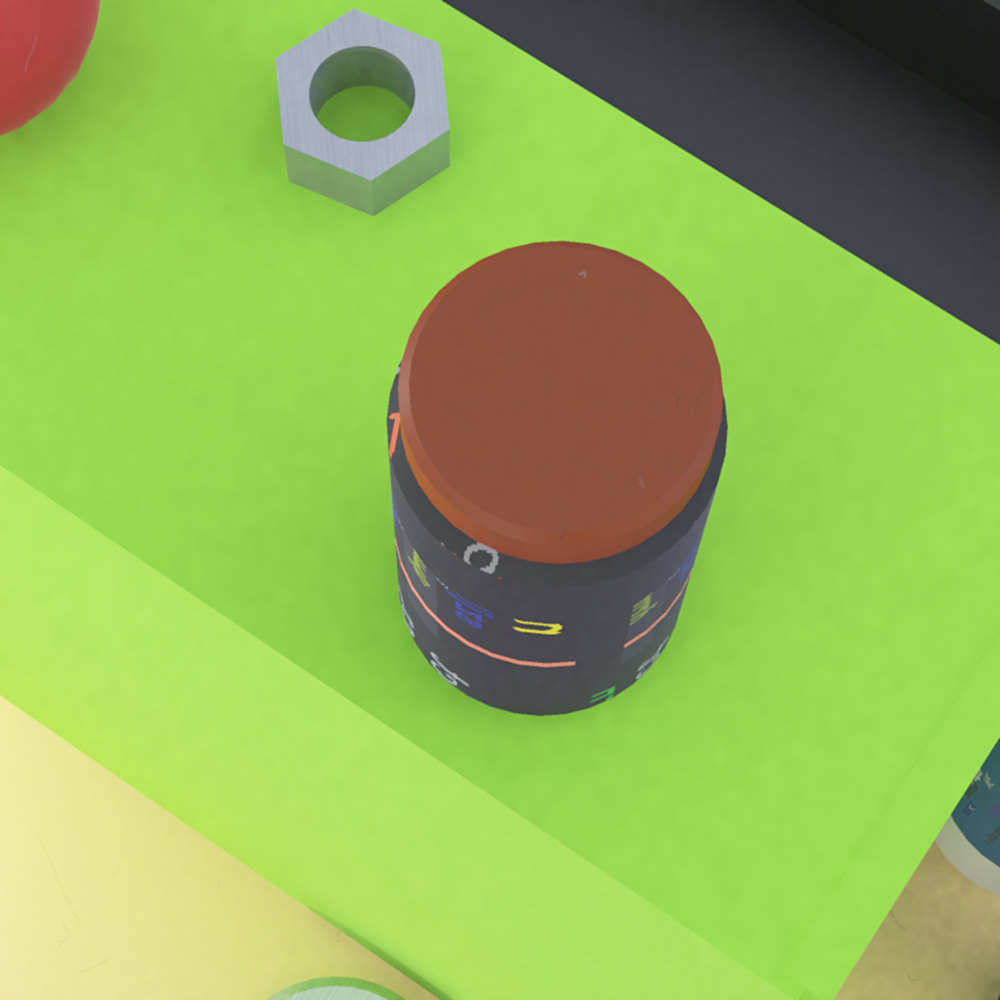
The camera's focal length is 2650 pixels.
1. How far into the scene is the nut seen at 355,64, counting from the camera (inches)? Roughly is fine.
25 in
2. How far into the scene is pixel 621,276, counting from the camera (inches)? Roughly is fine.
19 in
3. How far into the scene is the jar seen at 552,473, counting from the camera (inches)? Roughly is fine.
19 in
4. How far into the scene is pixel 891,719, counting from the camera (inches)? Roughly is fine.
23 in
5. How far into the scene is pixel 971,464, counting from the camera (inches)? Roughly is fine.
24 in
